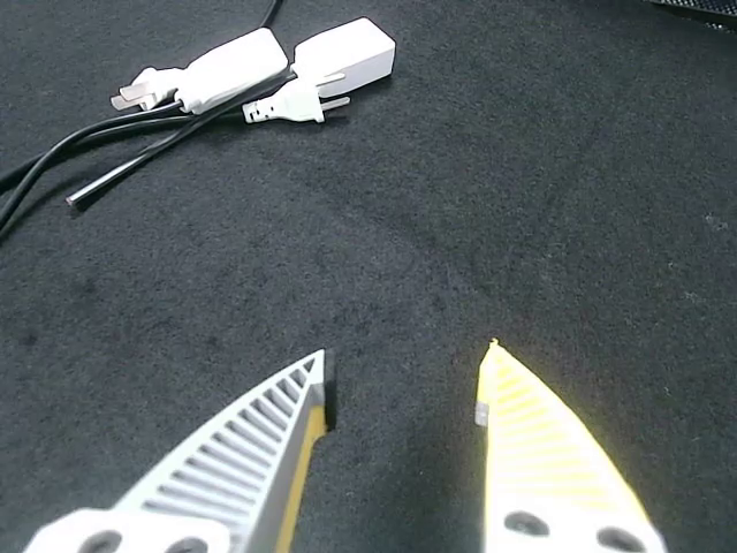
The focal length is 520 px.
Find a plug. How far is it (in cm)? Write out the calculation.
Location: (295, 103)
Edge pixels: (293, 80), (297, 121)
Span in pixels = sqrt((297 - 293)**2 + (121 - 80)**2) = 41 px
True span ~ 1.9 cm
Distance from the camera = focal length * true span / span in pixels = 520 * 1.9 / 41 = 24.1 cm
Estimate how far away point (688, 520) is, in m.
0.174
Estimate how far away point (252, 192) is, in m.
0.234
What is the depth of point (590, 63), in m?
0.314
